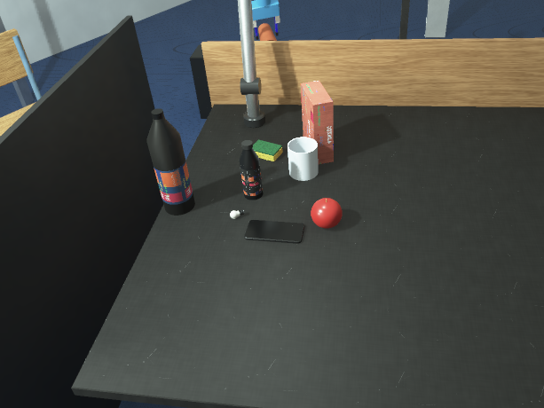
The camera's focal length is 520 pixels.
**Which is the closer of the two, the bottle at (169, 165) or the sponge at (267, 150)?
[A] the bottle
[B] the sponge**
[A] the bottle

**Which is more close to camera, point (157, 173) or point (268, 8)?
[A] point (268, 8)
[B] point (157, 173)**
[B] point (157, 173)

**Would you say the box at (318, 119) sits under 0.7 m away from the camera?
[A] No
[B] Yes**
[A] No

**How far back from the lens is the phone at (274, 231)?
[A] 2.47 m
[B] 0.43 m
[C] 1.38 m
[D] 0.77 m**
[C] 1.38 m

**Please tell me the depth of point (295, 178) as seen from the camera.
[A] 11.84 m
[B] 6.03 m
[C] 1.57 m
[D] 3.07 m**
[C] 1.57 m

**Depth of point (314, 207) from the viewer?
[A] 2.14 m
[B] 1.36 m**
[B] 1.36 m

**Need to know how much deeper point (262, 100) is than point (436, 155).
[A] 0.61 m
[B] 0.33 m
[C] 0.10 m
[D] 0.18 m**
[B] 0.33 m

